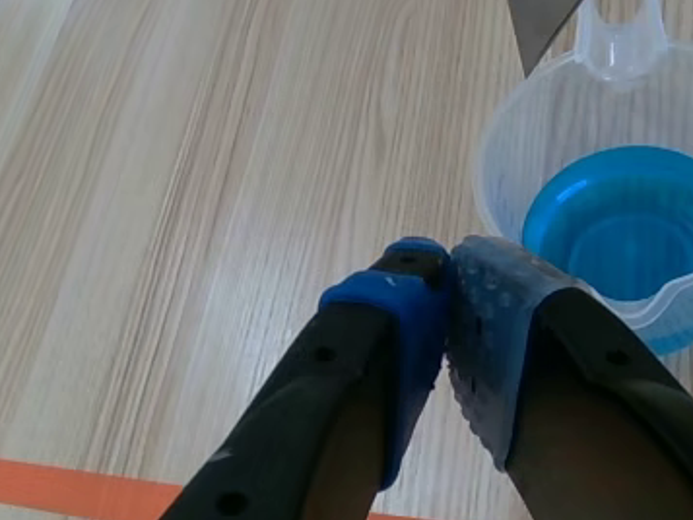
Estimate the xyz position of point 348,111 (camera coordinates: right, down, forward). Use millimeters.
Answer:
(1, -76, 394)

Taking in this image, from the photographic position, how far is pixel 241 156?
0.406 m

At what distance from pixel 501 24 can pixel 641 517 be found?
1.127ft

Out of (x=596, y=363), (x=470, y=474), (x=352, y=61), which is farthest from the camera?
(x=352, y=61)

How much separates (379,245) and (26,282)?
20.1 centimetres

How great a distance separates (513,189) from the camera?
0.898 feet

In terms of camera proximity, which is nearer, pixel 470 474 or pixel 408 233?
pixel 470 474

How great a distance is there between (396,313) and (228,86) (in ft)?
1.162

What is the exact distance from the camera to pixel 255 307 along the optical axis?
0.357m

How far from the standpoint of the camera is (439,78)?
38.3 centimetres

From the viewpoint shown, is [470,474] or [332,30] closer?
[470,474]

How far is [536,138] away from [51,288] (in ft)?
0.885

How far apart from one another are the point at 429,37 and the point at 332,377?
339mm

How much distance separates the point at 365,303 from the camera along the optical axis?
105 millimetres

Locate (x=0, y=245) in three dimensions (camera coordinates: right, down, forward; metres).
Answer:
(-0.196, -0.008, 0.440)

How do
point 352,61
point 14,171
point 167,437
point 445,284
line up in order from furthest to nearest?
point 14,171 > point 352,61 > point 167,437 > point 445,284

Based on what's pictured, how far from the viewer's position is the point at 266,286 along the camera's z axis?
1.183 feet

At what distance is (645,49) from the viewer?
251mm

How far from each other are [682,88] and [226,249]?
0.220 metres

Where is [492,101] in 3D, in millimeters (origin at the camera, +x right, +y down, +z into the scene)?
(70, -76, 365)

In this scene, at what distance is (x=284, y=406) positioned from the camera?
0.268ft

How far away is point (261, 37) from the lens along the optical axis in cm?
44.3

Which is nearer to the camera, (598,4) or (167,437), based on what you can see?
(167,437)
